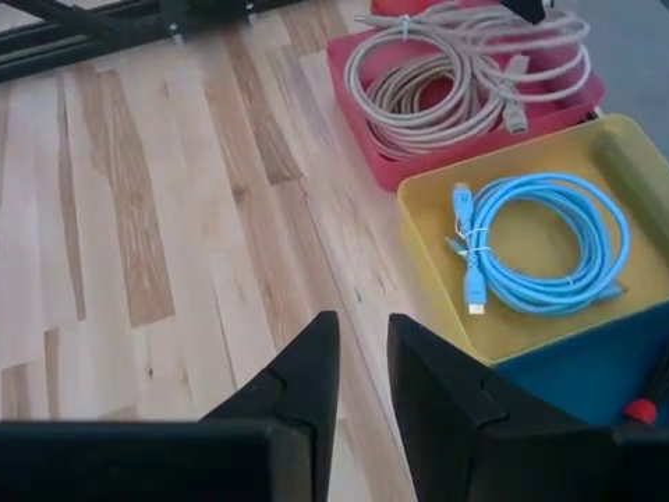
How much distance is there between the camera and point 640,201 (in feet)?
1.561

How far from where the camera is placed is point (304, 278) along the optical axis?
47.0cm

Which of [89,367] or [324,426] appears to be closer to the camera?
[324,426]

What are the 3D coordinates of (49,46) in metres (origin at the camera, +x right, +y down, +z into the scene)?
(-0.394, -0.282, 0.613)

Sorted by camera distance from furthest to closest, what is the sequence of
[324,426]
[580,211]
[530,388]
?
[580,211]
[530,388]
[324,426]

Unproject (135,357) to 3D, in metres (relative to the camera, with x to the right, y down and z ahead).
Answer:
(-0.195, 0.105, 0.439)

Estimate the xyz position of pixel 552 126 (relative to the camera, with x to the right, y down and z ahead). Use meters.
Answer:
(0.228, -0.130, 0.480)

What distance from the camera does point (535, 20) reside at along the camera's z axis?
1.320 ft

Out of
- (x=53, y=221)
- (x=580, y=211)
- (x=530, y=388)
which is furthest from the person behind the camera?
(x=53, y=221)

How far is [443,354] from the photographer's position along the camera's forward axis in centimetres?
8.2

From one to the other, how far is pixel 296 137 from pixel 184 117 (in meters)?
0.147

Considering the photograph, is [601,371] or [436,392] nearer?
[436,392]

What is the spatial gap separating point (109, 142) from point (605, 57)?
199.0cm

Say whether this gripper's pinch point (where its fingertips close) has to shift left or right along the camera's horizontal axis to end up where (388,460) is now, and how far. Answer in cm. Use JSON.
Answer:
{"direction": "right", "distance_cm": 3.9}

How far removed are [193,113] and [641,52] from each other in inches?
79.28

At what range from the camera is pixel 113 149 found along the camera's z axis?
55.0 centimetres

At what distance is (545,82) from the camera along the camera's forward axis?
0.527 metres

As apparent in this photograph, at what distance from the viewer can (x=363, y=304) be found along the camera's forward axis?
0.457m

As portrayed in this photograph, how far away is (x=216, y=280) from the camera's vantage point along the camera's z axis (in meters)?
0.471

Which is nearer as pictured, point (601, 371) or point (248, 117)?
point (601, 371)

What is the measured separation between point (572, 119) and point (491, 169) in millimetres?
111

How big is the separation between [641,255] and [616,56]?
70.56 inches

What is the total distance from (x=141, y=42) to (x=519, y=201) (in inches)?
21.33

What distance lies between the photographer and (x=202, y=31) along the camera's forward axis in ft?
2.079

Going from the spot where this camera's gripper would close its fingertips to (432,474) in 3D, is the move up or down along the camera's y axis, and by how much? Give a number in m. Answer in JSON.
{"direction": "down", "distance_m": 0.018}

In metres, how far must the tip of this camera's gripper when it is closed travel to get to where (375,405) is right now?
0.330

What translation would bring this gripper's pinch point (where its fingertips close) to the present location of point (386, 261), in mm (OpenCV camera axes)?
(46, -8, 367)
